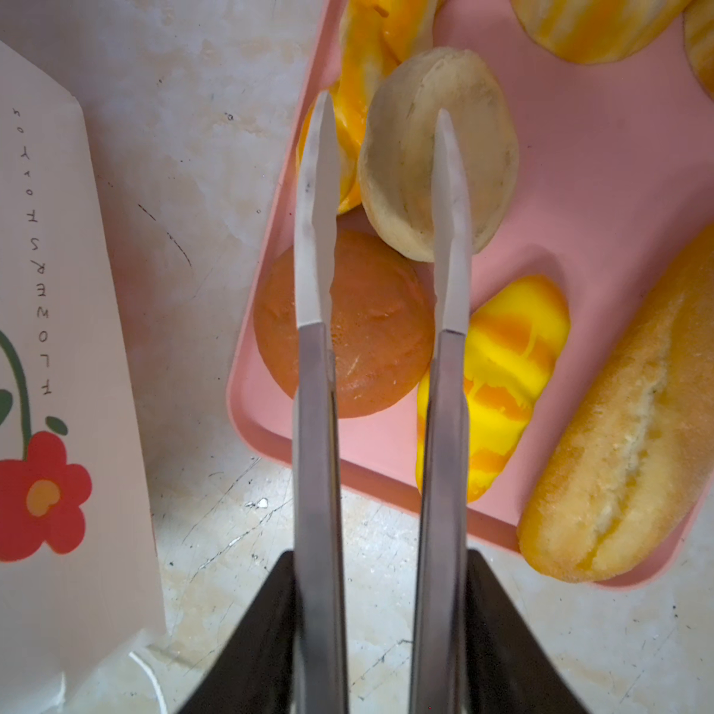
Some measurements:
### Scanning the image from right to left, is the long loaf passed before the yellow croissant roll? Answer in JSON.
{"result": "yes"}

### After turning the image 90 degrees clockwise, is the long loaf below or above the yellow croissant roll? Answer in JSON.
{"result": "below"}

